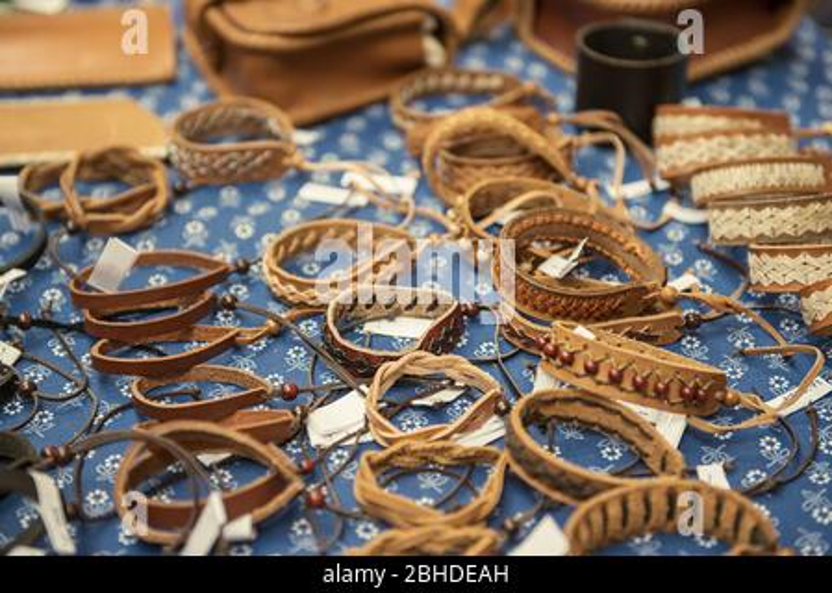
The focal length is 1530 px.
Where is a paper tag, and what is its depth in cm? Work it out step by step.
Position in the image: (52, 514)
Edges: (37, 471), (67, 555)
Span in the image = sqrt((67 - 37)^2 + (555 - 471)^2) = 89 px
Real span: about 2.9 cm
Distance from the camera = focal length * real span / span in the image = 1530 * 2.9 / 89 = 49.9 cm
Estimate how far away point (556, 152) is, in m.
0.66
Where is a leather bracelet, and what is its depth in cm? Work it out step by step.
Position in the image: (660, 375)
Edges: (545, 356), (797, 397)
Span in the image = sqrt((797 - 545)^2 + (397 - 356)^2) = 255 px
Real span: about 8.9 cm
Distance from the camera = focal length * real span / span in the image = 1530 * 8.9 / 255 = 53.4 cm
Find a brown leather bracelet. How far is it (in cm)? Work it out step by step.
Position in the image: (669, 517)
Edges: (571, 516), (769, 519)
Span in the image = sqrt((769 - 571)^2 + (519 - 516)^2) = 198 px
Real span: about 6.5 cm
Distance from the camera = focal length * real span / span in the image = 1530 * 6.5 / 198 = 50.2 cm
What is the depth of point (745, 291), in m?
0.61
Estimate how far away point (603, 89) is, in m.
0.69
